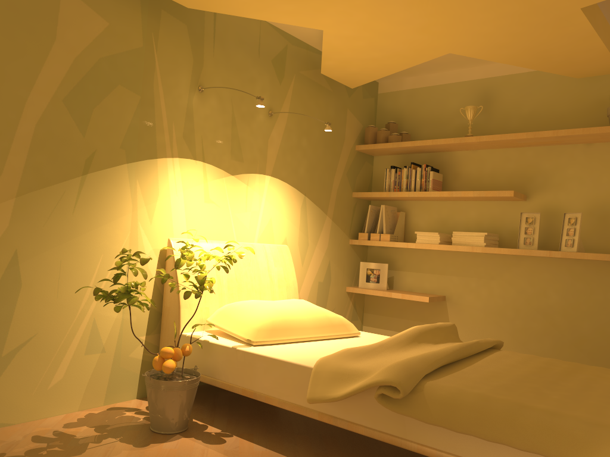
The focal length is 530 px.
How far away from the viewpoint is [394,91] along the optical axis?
463cm

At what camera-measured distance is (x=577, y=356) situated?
3.59 metres

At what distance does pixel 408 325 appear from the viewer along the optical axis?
4.39 m

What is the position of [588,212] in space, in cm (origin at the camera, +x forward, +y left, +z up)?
(361, -194, 11)

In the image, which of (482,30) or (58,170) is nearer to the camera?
(58,170)

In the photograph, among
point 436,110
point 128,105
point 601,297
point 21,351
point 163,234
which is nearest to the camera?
point 21,351

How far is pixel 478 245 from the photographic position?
12.5ft

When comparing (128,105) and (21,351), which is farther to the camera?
(128,105)

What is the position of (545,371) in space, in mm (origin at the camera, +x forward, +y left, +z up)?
(2325, -1060, -628)

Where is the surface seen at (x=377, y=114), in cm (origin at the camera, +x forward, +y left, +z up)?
(471, -65, 102)

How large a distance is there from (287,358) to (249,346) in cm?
30

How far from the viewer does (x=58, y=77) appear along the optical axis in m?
2.50

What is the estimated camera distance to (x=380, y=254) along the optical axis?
4603 mm

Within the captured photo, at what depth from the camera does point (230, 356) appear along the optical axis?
2582 mm

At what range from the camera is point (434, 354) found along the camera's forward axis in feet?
7.13

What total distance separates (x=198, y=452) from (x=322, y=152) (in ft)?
8.25

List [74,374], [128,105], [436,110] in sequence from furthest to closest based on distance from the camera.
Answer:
[436,110] > [128,105] > [74,374]

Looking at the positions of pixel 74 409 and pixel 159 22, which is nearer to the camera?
pixel 74 409

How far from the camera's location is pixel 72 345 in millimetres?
2597

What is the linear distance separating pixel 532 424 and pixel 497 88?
9.94 ft

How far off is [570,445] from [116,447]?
5.68 ft

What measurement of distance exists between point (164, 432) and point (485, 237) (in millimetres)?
2521

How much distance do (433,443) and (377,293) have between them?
2363mm
